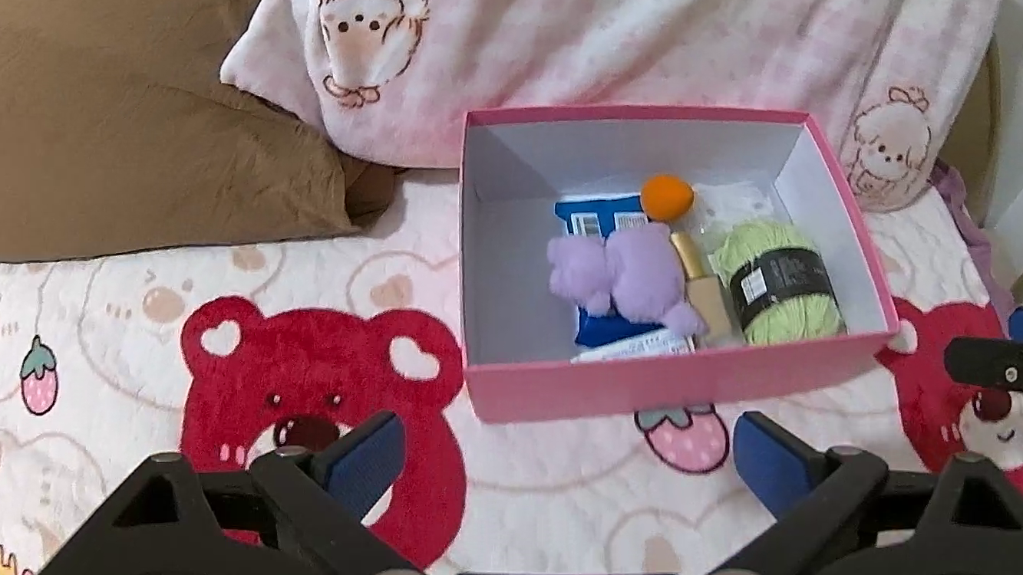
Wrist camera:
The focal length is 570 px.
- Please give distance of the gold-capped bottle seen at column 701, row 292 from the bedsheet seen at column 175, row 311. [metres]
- 0.449 m
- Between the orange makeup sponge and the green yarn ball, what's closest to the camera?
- The green yarn ball
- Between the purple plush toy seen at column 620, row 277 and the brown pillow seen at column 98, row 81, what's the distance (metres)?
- 0.495 m
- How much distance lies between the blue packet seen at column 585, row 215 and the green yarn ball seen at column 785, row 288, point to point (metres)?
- 0.172 m
